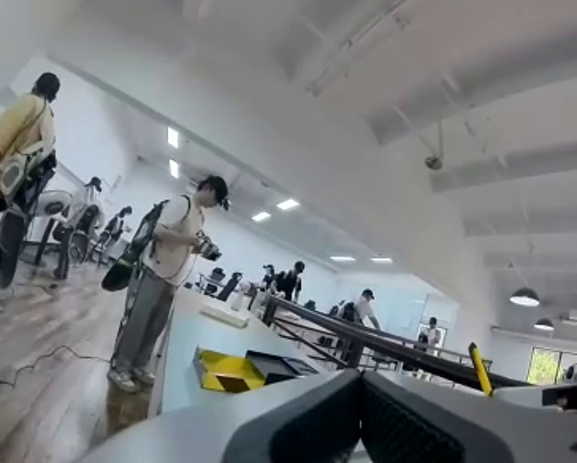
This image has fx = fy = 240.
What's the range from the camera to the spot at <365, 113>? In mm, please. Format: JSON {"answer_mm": 3061}
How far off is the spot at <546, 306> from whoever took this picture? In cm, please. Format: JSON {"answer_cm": 381.8}
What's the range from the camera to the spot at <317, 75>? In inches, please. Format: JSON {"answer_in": 106.3}
